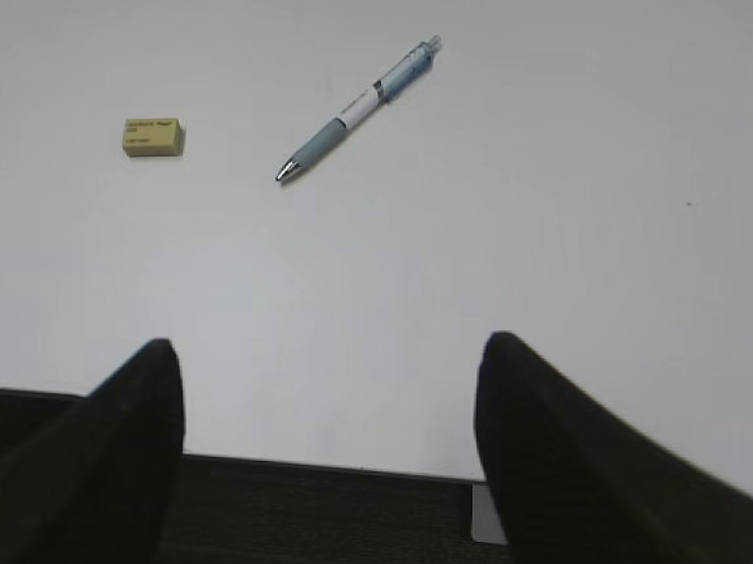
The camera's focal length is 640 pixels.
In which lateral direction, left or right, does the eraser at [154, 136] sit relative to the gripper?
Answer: Left.
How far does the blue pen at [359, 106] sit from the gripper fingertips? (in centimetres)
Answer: About 29.2 centimetres.
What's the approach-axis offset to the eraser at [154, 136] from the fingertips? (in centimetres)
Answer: About 28.3 centimetres.
